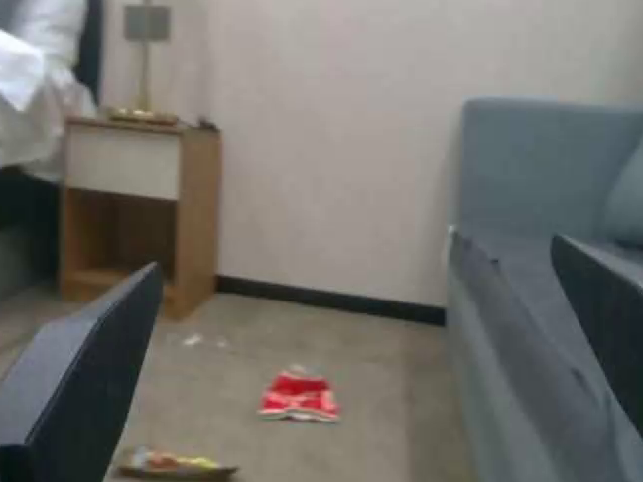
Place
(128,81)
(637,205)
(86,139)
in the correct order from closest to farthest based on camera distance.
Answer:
1. (637,205)
2. (86,139)
3. (128,81)

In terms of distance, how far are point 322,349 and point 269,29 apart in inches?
33.55

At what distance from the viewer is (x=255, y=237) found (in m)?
1.756

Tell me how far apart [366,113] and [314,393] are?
0.829 metres

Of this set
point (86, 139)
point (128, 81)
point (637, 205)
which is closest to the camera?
point (637, 205)

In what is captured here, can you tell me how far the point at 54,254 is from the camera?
67.16 inches

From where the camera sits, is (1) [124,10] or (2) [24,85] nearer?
(2) [24,85]

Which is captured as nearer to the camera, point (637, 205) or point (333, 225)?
point (637, 205)

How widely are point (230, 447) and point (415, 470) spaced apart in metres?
0.340

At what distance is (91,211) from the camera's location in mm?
1619

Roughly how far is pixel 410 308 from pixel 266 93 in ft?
2.472

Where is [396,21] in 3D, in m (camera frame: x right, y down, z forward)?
(0.249, -0.550, 1.602)

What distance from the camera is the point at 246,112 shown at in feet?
5.631

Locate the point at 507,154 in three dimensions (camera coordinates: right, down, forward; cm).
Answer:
(54.9, -19.3, 143.7)

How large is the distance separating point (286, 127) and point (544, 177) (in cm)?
83.8

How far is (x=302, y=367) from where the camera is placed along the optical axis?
4.134 ft

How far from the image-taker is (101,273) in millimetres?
1571

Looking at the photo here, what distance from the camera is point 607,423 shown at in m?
0.344

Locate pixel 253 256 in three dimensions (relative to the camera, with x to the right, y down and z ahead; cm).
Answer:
(-24.6, 4.0, 176.5)

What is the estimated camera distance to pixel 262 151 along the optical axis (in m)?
1.722

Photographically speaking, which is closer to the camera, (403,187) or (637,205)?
(637,205)

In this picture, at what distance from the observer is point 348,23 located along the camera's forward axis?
1.628 metres

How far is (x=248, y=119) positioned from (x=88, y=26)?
2.071ft
